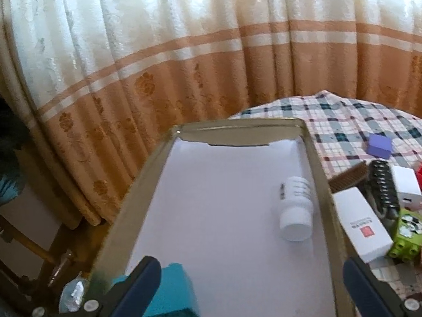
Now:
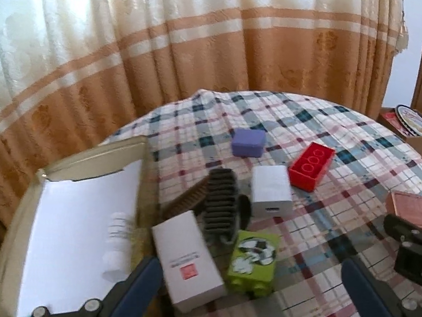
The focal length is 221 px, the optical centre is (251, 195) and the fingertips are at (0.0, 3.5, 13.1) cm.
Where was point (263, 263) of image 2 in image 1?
[418, 233]
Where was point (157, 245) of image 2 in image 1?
[337, 209]
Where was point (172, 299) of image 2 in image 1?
[356, 251]
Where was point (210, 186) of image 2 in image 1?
[376, 171]
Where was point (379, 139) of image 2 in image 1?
out of view
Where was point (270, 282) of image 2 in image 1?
[421, 247]
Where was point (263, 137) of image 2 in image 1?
[392, 144]
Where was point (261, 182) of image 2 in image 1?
[401, 178]
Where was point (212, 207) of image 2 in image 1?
[381, 187]
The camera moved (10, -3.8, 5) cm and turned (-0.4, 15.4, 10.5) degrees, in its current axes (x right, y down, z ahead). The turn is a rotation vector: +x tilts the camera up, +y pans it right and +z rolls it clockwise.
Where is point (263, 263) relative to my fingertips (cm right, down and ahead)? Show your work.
In image 1: (418, 233)
Lens distortion: too large to triangulate
Estimated depth ≈ 14.9 cm
Right of the camera = (x - centre x) * depth / focal length = (263 - 251) * 14.9 / 221 = 0.8 cm
Down from the camera = (y - centre y) * depth / focal length = (263 - 195) * 14.9 / 221 = 4.6 cm
From the fingertips = (right, down, depth) - fingertips = (0.8, 4.6, 14.9) - (0.0, 3.5, 13.1) = (0.8, 1.1, 1.8) cm
Between the fingers? maybe
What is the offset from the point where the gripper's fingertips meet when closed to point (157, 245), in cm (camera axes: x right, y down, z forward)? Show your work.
In image 1: (337, 209)
Lens distortion: too large to triangulate
Estimated depth ≈ 16.8 cm
Right of the camera ≈ -7.7 cm
Down from the camera ≈ 4.1 cm
From the fingertips = (right, down, depth) - fingertips = (-7.7, 4.1, 16.8) - (0.0, 3.5, 13.1) = (-7.7, 0.6, 3.7) cm
Between the fingers? no
